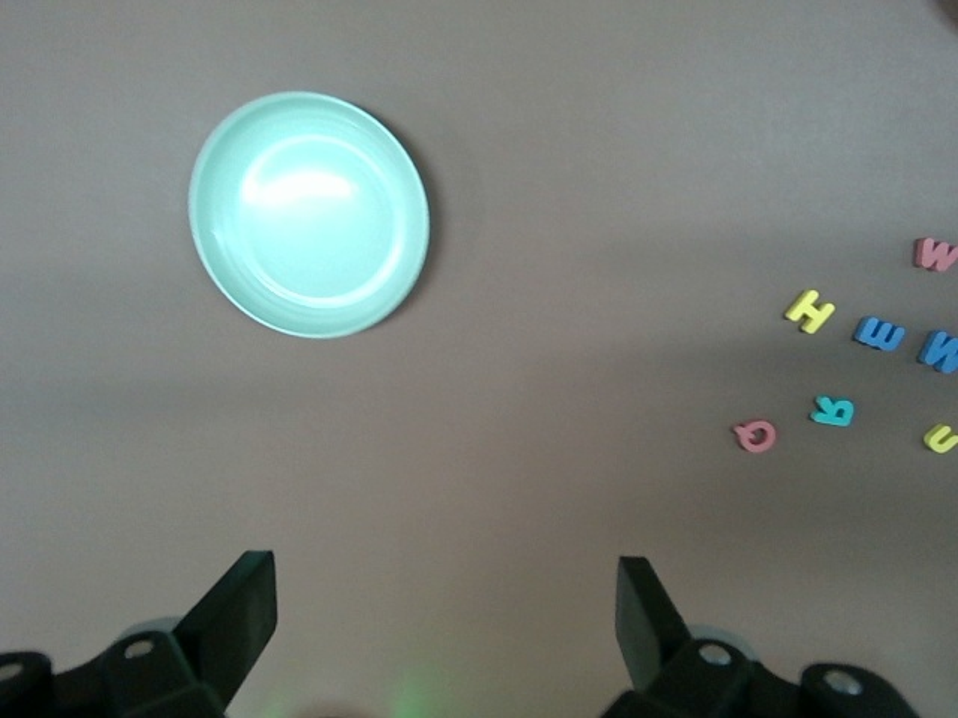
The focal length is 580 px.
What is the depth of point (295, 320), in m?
0.52
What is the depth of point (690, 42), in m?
0.47
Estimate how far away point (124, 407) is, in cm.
55.9
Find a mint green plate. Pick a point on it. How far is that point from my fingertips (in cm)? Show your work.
Where the fingertips would meet: pixel (447, 584), depth ≈ 16.4 cm
Mint green plate: pixel (310, 210), depth ≈ 50.0 cm
Forward = object depth − fingertip depth = 50.0 − 16.4 = 33.6 cm
Right of the fingertips ≈ -13.9 cm
Down from the fingertips ≈ -19.6 cm
Distance = √(forward² + right² + down²) = √(33.6² + (-13.9)² + (-19.6)²) = 41.3 cm
